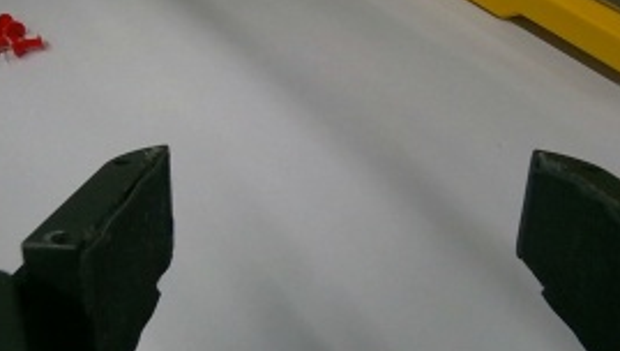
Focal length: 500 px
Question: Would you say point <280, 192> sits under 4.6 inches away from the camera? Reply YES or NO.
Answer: NO.

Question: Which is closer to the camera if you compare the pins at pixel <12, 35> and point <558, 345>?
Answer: Point <558, 345>.

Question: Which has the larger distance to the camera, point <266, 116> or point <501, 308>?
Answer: Point <266, 116>.

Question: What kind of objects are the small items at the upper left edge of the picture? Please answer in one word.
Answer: Pushpins

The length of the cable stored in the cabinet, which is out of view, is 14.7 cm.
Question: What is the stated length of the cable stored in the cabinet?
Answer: 14.7 cm

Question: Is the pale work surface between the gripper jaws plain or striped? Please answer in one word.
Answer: Plain

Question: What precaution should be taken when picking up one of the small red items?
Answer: Grasp it by its plastic head and keep clear of the sharp point.

